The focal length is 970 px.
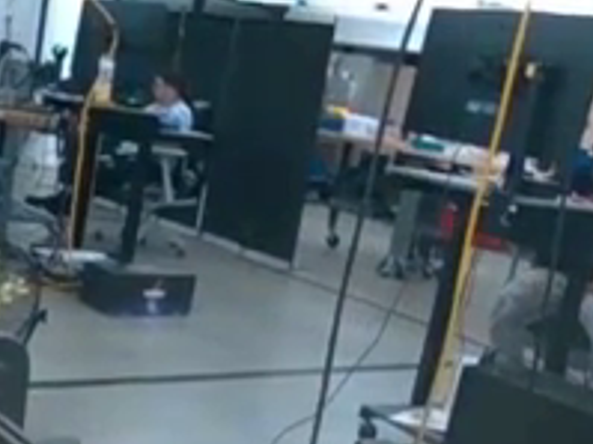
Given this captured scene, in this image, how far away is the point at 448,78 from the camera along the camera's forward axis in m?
2.942

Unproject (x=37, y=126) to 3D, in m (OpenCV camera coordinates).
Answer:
(-1.195, -0.440, 4.359)

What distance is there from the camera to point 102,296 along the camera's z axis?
4.270 m

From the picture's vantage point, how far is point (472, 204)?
2.748 meters

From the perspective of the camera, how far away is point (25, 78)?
16.004ft

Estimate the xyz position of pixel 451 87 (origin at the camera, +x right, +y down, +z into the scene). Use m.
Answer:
(0.424, -0.376, 2.922)

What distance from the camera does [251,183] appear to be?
4.470 m

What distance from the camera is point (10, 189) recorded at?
177.44 inches

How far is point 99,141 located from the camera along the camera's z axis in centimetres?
429.3

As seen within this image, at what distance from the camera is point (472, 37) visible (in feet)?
9.545

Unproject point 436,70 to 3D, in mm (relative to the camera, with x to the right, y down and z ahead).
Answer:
(390, -437, 2982)

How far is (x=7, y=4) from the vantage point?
16.604ft
